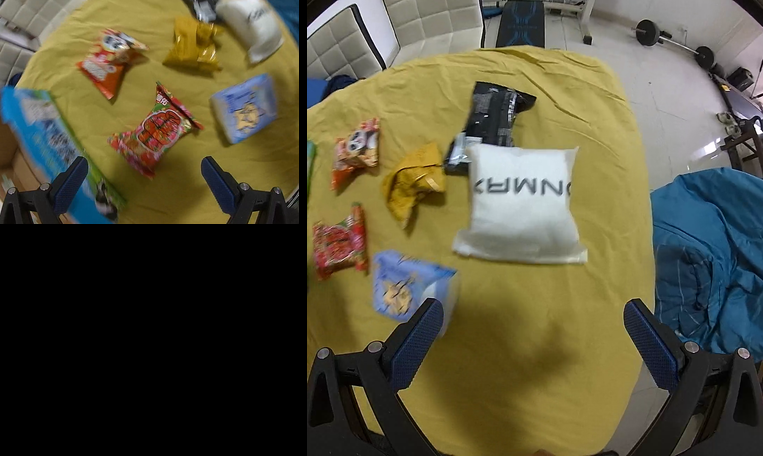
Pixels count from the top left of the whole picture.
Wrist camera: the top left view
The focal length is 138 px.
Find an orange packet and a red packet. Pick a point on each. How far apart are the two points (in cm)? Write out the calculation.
Orange packet: pixel (107, 63), depth ≈ 17.7 cm
Red packet: pixel (156, 130), depth ≈ 18.0 cm
Gap across the image ≈ 11.4 cm
Depth gap = 18.0 − 17.7 = 0.3 cm
Distance = √(gap across the image² + depth gap²) = √(11.4² + 0.3²) = 11.4 cm
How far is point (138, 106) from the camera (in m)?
0.190
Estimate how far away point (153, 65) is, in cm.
18.4
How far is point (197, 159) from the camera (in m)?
0.179
